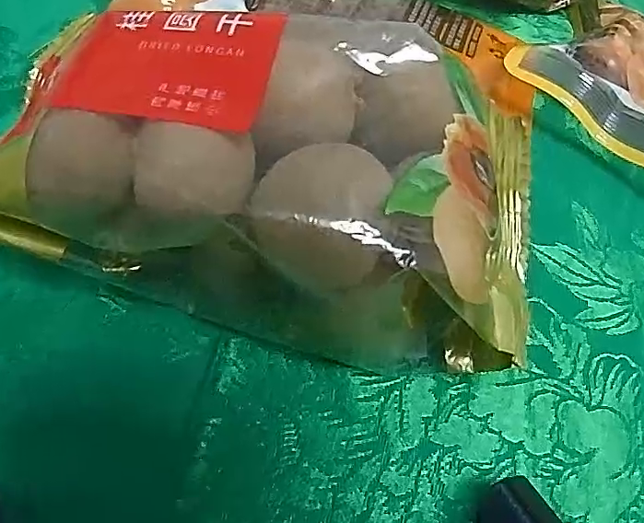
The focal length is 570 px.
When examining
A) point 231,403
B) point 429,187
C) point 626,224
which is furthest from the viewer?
point 626,224

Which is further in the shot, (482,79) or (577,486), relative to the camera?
(482,79)

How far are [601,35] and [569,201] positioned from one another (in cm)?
8.4

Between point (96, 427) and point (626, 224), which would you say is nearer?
point (96, 427)

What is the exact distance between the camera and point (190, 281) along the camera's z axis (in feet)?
0.411

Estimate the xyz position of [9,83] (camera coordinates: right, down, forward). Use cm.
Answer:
(-11.7, -7.2, 18.8)

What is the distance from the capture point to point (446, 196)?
0.104 meters

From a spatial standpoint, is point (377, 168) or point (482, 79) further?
point (482, 79)

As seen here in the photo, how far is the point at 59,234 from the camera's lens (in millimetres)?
122

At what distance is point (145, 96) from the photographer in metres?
0.108

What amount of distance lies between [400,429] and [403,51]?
83mm

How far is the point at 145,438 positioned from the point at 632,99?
204 mm

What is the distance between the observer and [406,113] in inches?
4.29

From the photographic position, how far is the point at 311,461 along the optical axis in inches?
4.66

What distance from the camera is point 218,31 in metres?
0.115

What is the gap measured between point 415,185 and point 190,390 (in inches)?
2.65

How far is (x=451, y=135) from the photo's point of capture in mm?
108

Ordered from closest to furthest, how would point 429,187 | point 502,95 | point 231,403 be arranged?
point 429,187 → point 231,403 → point 502,95

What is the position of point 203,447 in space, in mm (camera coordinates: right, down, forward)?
(-25, 40, 117)

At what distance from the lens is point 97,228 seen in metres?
0.116

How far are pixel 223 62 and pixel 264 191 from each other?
31mm

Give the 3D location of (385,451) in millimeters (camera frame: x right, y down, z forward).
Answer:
(15, 42, 122)
